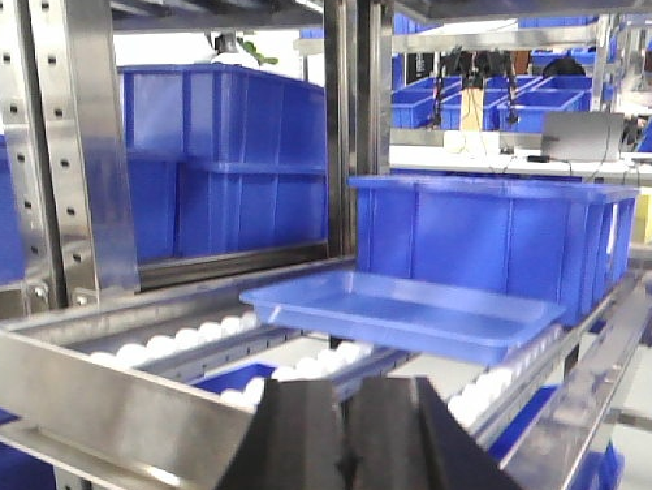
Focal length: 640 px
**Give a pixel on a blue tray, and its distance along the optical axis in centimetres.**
(407, 309), 80 cm

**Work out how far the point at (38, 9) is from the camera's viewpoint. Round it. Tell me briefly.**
Somewhere near 65 cm.

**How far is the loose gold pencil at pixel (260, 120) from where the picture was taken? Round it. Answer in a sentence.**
I don't see any loose gold pencil in this image.

